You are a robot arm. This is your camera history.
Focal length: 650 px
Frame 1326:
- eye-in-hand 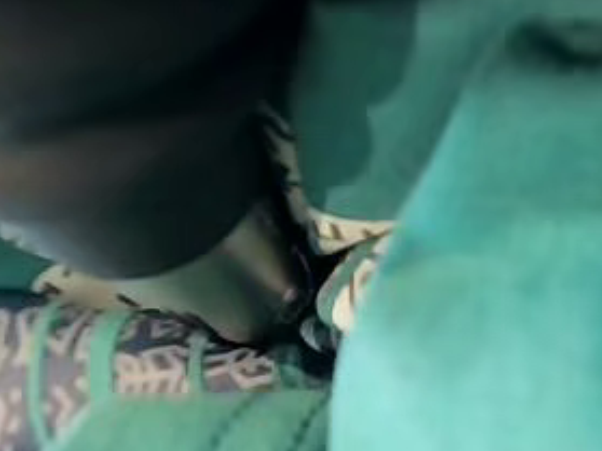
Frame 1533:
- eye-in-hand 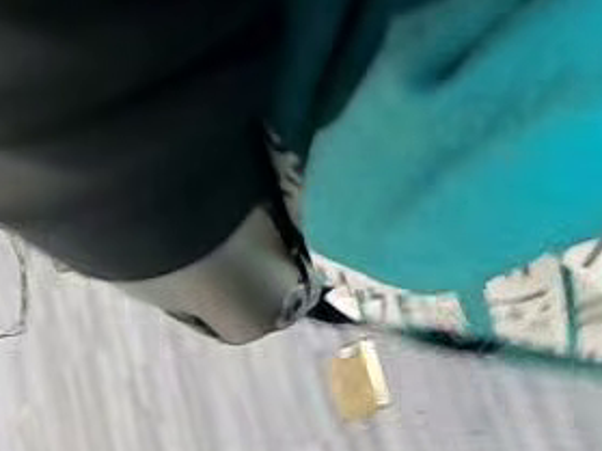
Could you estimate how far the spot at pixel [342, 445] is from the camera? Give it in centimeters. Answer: I'd estimate 116.5 cm.
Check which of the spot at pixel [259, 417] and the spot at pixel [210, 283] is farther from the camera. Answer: It's the spot at pixel [259, 417].
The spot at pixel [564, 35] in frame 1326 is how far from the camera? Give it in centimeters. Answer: I'd estimate 5.9 cm.
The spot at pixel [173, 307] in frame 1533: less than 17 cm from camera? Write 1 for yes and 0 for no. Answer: 1
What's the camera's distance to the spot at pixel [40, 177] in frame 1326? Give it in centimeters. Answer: The camera is 8.0 cm from the spot at pixel [40, 177] in frame 1326.
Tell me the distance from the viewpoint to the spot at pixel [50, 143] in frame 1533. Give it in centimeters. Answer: It's roughly 7.0 cm from the lens.
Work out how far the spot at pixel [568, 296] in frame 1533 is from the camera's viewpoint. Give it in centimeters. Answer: The camera is 6.5 cm from the spot at pixel [568, 296] in frame 1533.
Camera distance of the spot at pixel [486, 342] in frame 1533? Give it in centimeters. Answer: Looks like 7.4 cm.
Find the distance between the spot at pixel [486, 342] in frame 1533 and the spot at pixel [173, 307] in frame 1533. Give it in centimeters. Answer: I get 4.5 cm.
